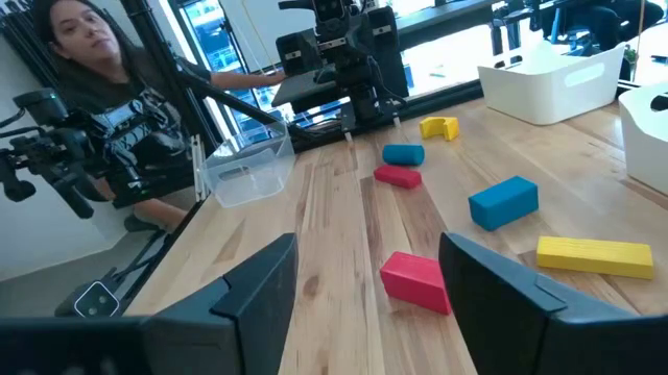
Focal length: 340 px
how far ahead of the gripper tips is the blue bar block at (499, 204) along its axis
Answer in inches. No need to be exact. Still 8 inches.
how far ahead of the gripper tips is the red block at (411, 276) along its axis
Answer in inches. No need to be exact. Still 6 inches.
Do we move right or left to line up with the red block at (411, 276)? It's right for the red block at (411, 276).
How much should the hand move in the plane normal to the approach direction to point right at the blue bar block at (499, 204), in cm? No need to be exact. In the tool frame, pointing the fingers straight at the blue bar block at (499, 204) calls for a shift of 14 centimeters to the right and 8 centimeters down.
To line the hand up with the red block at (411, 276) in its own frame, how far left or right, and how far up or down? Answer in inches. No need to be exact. To line the gripper up with the red block at (411, 276) in its own frame, it should move 2 inches to the right and 4 inches down.
